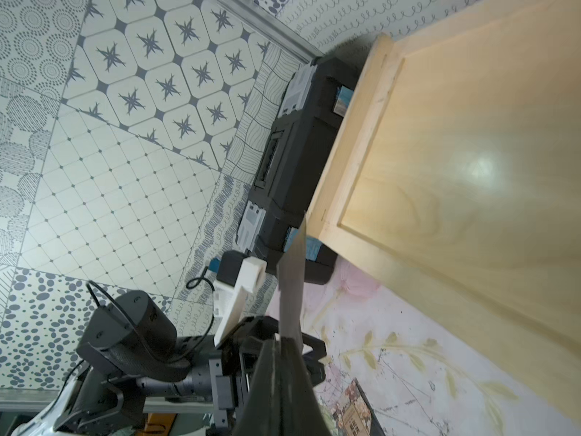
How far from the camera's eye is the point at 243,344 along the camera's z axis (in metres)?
0.23

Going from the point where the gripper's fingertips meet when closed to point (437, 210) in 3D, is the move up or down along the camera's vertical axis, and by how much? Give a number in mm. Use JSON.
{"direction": "up", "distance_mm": 53}

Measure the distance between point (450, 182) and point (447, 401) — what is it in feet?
0.94

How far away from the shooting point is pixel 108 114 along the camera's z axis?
485 mm

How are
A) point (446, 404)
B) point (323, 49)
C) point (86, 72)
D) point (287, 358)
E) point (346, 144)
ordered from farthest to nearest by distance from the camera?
point (323, 49) → point (86, 72) → point (446, 404) → point (346, 144) → point (287, 358)

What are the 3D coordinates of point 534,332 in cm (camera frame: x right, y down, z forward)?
(9.3, 4.1, 10.0)

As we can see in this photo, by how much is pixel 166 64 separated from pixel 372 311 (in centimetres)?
60.8

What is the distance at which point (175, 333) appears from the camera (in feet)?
0.86

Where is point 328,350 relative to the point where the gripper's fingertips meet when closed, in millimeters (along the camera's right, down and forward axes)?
(76, 186, 379)

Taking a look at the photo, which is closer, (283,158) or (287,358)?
(287,358)

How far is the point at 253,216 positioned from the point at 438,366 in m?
0.37

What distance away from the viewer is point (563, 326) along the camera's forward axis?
0.313 ft

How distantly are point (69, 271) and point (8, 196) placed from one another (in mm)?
186

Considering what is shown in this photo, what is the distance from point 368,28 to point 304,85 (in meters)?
0.14

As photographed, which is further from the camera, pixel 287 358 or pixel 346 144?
pixel 346 144

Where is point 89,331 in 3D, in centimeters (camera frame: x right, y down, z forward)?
(-19.2, 10.1, 22.3)

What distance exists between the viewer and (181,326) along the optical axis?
0.69m

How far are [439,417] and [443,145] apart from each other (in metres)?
0.31

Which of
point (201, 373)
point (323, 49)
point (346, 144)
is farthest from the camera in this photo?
point (323, 49)

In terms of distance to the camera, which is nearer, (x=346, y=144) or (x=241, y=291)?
(x=346, y=144)

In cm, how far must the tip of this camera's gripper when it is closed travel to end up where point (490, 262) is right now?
10.4

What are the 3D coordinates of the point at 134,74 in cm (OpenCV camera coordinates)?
(-32.6, -27.8, 48.3)

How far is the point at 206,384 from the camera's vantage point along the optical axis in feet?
0.80

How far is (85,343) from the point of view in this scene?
216mm

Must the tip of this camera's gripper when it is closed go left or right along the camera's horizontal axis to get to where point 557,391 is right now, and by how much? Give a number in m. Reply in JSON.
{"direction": "right", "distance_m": 0.098}

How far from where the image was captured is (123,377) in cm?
24.1

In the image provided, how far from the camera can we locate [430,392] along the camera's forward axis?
31.7cm
